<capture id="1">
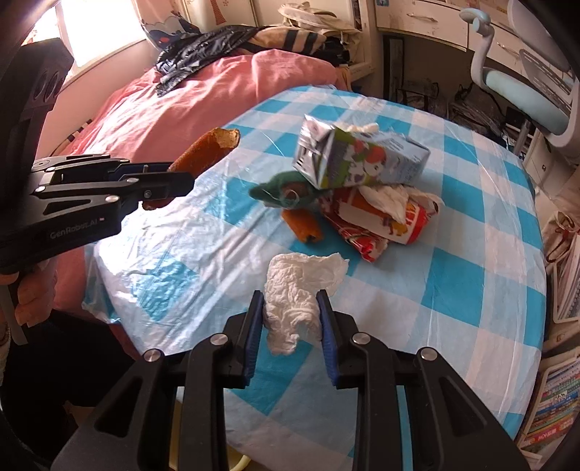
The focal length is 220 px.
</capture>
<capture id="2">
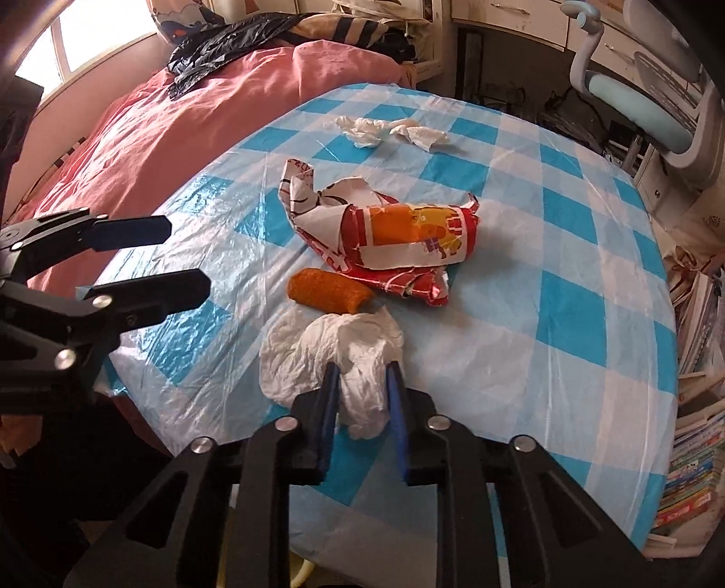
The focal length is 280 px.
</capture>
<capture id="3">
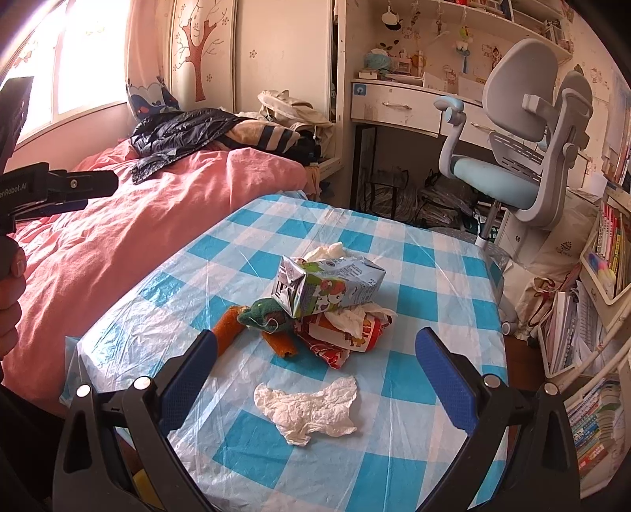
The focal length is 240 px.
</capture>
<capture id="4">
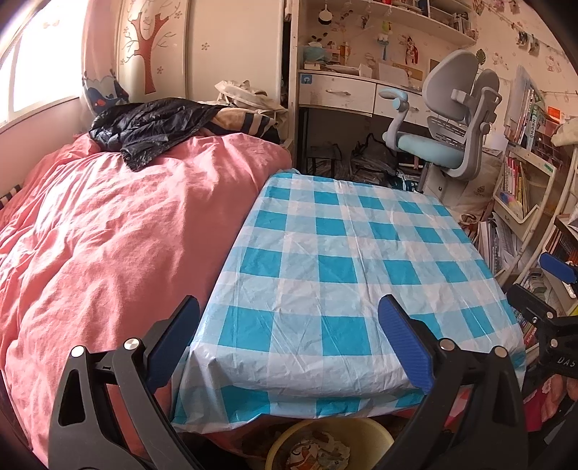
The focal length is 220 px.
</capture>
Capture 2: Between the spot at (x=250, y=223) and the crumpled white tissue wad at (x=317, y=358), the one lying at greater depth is the spot at (x=250, y=223).
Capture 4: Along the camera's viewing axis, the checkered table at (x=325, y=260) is 13 in out.
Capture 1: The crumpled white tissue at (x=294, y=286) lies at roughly 4 in from the camera.
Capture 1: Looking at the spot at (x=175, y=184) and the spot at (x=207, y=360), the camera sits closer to the spot at (x=207, y=360).
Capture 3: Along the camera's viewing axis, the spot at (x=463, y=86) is 36 in out.
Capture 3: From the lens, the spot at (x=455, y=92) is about 38 in away.
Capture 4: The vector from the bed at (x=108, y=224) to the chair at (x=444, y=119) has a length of 41 in.
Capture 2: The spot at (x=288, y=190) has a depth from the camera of 6 in.
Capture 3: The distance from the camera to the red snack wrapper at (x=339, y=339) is 9 in.
